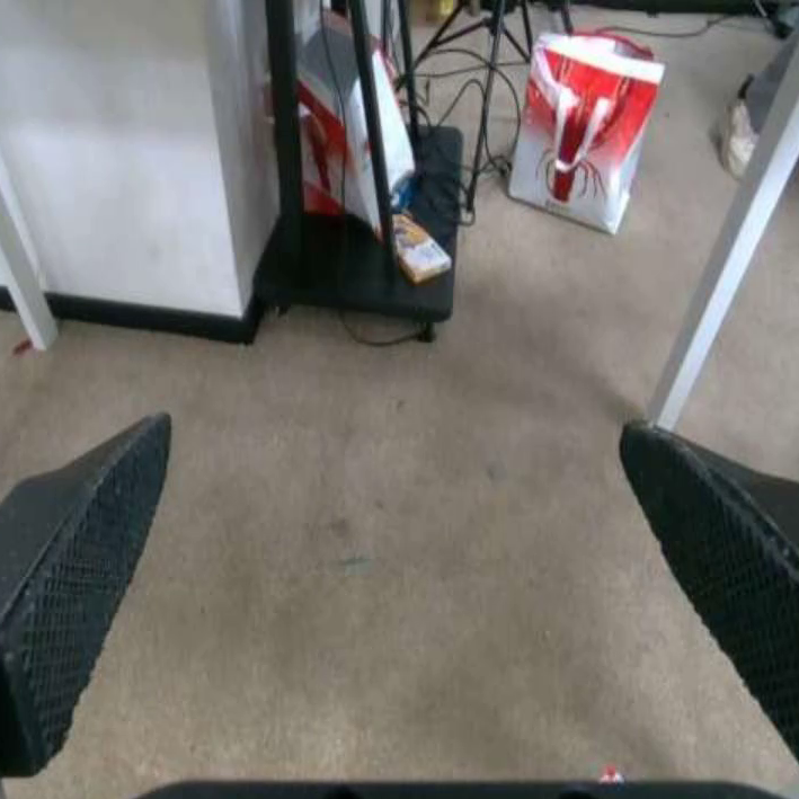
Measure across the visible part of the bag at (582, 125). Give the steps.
Physical size ≈ 27.2 cm
Edge pixels: (524, 110), (642, 142)
Size in pixels = √((642 − 524)² + (142 − 110)²) = 122 px
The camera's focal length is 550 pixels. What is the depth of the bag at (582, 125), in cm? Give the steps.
Depth = focal length × physical size ÷ size in pixels = 550 × 27.2 ÷ 122 = 122.6 cm
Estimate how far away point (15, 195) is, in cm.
104.2
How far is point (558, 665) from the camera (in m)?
0.73
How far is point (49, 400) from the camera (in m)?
1.05
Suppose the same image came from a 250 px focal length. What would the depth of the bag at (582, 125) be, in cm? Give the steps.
Depth = focal length × physical size ÷ size in pixels = 250 × 27.2 ÷ 122 = 55.7 cm
